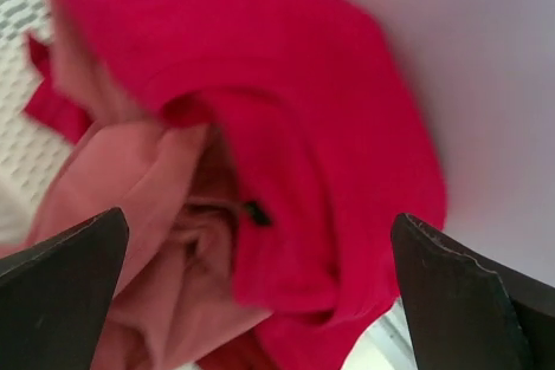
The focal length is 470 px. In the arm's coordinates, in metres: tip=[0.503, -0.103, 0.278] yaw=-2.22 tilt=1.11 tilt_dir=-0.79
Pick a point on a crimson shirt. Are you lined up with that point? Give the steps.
Crimson shirt: pixel (301, 95)
Where the gripper would land if it went straight down: (199, 244)
Gap right in the image: about 0.035 m
Gap up in the image: about 0.069 m
Image right, in the arm's axes = (cos(yaw), sin(yaw)) = (cos(-2.22), sin(-2.22)) = (-0.605, -0.797)
Image up, in the arm's axes = (-sin(yaw), cos(yaw)) = (0.797, -0.605)
Move = gap right * image right + gap up * image up = 0.035 * (-0.605, -0.797) + 0.069 * (0.797, -0.605) = (0.034, -0.070) m
New position = tip + move = (0.503, -0.103) + (0.034, -0.070) = (0.537, -0.173) m
Distance to move = sqrt(0.034^2 + (-0.070)^2) = 0.078 m
Lined up (within 0.02 m)? 0.078 >= 0.02, so no
